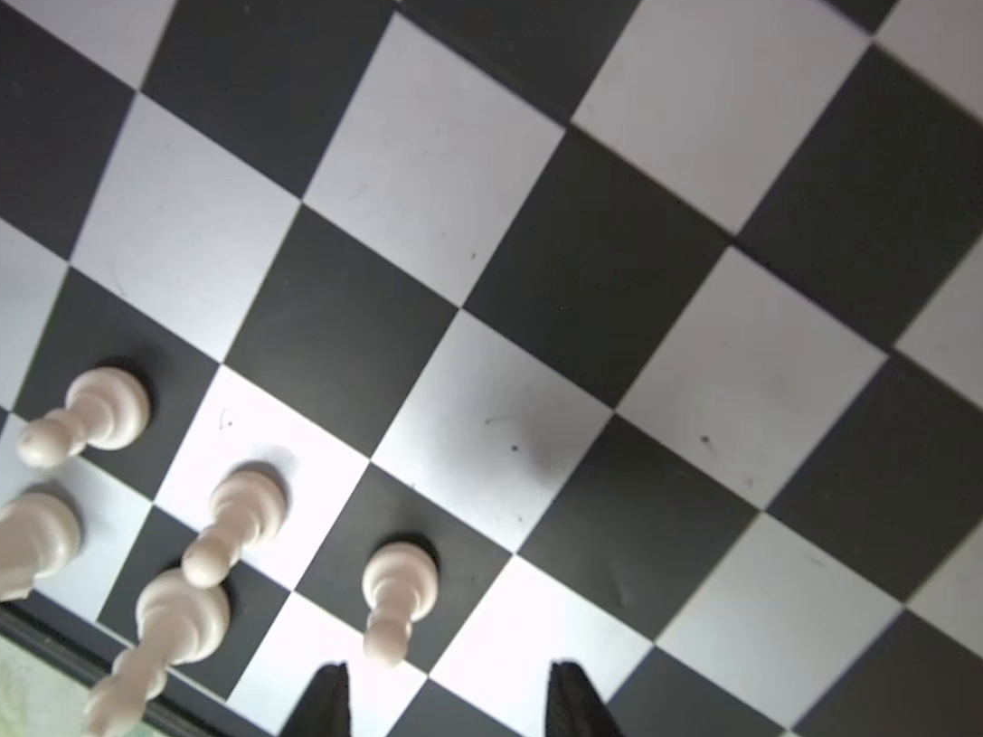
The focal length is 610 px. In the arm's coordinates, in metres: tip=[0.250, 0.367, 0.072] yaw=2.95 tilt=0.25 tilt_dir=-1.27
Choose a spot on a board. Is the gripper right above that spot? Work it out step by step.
Board: at (724, 247)
Going straight down, the gripper lands at: (460, 560)
Offset right in the image ≈ 0.048 m
Offset up in the image ≈ 0.061 m
Image right, in the arm's axes = (cos(yaw), sin(yaw)) = (cos(2.95), sin(2.95)) = (-0.982, 0.190)
Image up, in the arm's axes = (-sin(yaw), cos(yaw)) = (-0.190, -0.982)
Move = offset right × image right + offset up × image up = 0.048 × (-0.982, 0.190) + 0.061 × (-0.190, -0.982) = (-0.059, -0.051) m
New position = tip + move = (0.250, 0.367) + (-0.059, -0.051) = (0.191, 0.316) m
Distance to move = √((-0.059)² + (-0.051)²) = 0.078 m
Lined up (within 0.02 m)? 0.078 ≥ 0.02, so no
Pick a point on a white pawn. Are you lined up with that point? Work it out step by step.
White pawn: at (399, 590)
Going straight down, the gripper lands at: (460, 560)
Offset right in the image ≈ -0.011 m
Offset up in the image ≈ -0.001 m
Image right, in the arm's axes = (cos(yaw), sin(yaw)) = (cos(2.95), sin(2.95)) = (-0.982, 0.190)
Image up, in the arm's axes = (-sin(yaw), cos(yaw)) = (-0.190, -0.982)
Move = offset right × image right + offset up × image up = -0.011 × (-0.982, 0.190) + (-0.001) × (-0.190, -0.982) = (0.011, -0.001) m
New position = tip + move = (0.250, 0.367) + (0.011, -0.001) = (0.261, 0.366) m
Distance to move = √(0.011² + (-0.001)²) = 0.011 m
Lined up (within 0.02 m)? 0.011 < 0.02, so yes
